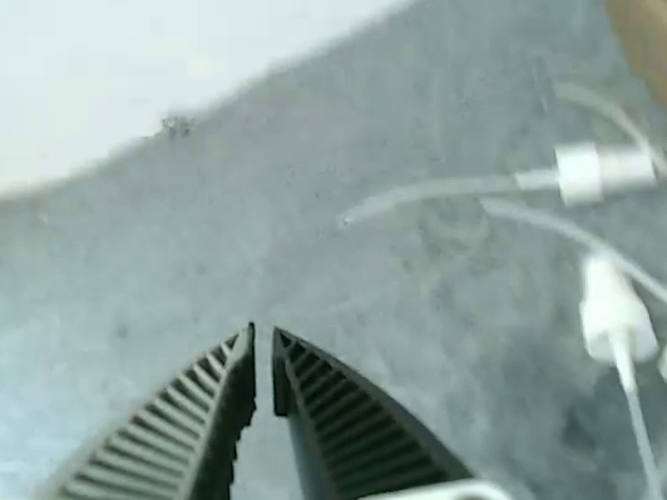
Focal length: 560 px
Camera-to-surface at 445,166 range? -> About 12.9 in.
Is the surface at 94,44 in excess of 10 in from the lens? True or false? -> True.
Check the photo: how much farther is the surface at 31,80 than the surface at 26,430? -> About 6.7 in.
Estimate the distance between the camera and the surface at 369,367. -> About 10.5 in.
